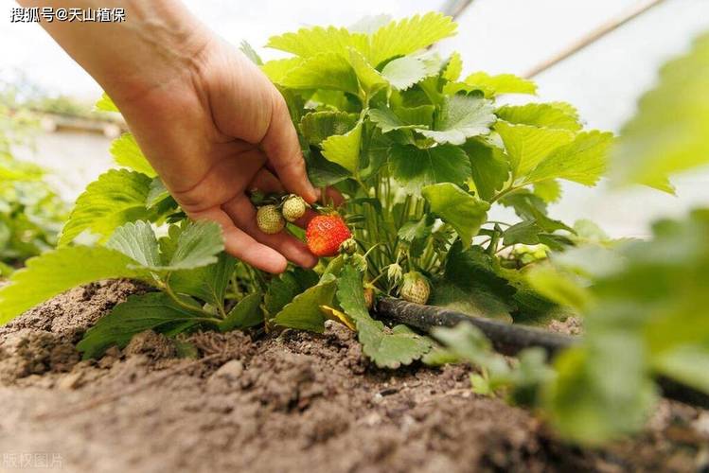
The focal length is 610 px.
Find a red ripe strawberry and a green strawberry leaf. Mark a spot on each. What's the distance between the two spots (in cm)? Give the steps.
Red ripe strawberry: pixel (327, 235), depth ≈ 43.1 cm
Green strawberry leaf: pixel (136, 322), depth ≈ 41.5 cm
Gap across the image ≈ 14.2 cm
Depth gap = 43.1 - 41.5 = 1.6 cm
Straight-line distance = √(gap across the image² + depth gap²) = √(14.2² + 1.6²) = 14.3 cm
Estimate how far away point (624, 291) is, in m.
0.215
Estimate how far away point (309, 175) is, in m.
0.462
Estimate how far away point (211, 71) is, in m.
0.423
